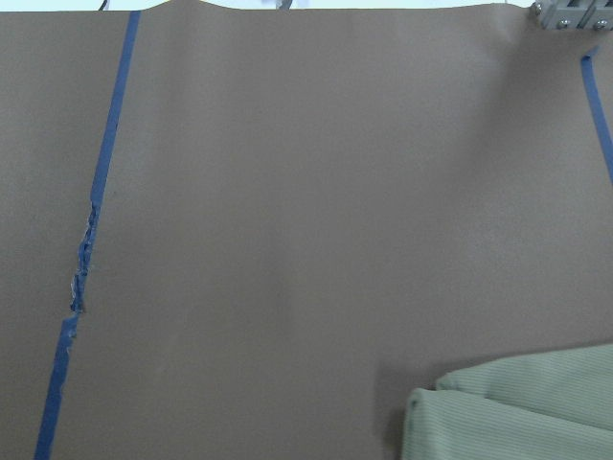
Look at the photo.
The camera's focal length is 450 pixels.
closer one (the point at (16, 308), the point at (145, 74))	The point at (16, 308)
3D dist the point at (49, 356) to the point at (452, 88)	36.3 centimetres
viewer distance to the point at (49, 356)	29.0 centimetres
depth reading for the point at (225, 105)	36.8 centimetres
